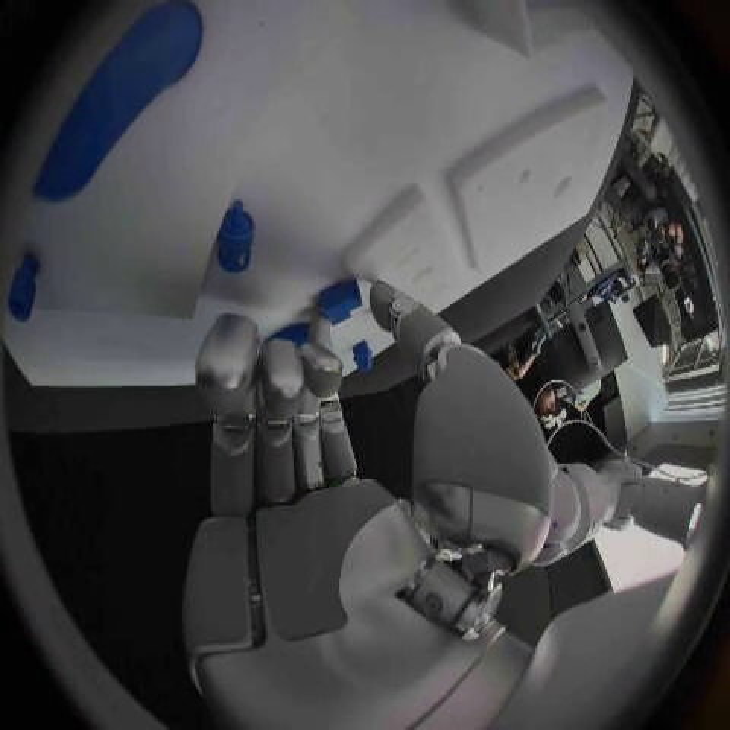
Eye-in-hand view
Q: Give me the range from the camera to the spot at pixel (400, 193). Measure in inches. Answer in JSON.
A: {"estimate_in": 3.3}
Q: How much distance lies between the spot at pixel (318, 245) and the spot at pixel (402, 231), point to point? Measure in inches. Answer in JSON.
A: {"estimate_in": 1.7}
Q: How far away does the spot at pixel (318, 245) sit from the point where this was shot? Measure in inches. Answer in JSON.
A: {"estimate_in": 3.7}
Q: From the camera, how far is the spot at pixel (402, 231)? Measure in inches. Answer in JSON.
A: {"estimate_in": 3.7}
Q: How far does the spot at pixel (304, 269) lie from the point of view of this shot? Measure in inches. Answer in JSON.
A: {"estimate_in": 4.2}
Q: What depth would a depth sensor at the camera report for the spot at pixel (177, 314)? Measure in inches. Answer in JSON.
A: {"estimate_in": 2.8}
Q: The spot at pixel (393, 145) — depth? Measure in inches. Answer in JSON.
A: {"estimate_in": 2.4}
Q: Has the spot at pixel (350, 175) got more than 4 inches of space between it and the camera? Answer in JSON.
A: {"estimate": false}
